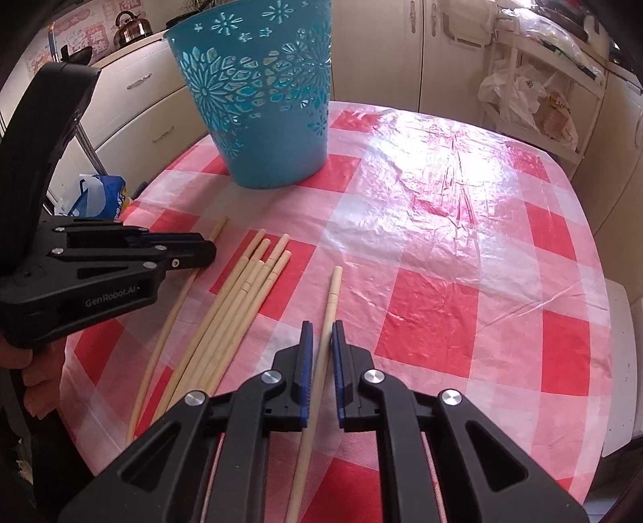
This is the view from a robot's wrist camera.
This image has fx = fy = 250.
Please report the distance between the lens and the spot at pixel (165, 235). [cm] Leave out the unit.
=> 13.8
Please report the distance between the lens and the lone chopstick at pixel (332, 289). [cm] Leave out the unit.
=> 14.3
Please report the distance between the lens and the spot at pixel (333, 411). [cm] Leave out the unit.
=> 10.6
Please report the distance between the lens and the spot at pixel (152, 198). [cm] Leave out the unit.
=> 22.1
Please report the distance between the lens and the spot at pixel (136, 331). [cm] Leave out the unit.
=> 13.6
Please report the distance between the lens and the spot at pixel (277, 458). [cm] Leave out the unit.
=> 9.4
